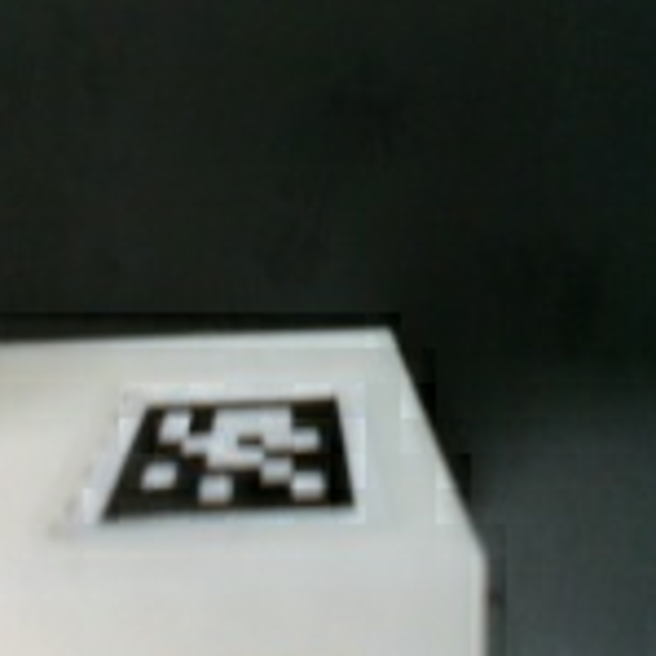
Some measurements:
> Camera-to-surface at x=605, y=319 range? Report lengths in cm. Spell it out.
nine centimetres
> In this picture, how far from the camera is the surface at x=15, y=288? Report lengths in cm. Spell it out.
nine centimetres
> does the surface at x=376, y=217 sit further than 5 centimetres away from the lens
yes
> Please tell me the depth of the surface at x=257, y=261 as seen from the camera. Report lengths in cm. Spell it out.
nine centimetres
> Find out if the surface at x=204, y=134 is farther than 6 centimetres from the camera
yes
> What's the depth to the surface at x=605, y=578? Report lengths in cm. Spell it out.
ten centimetres
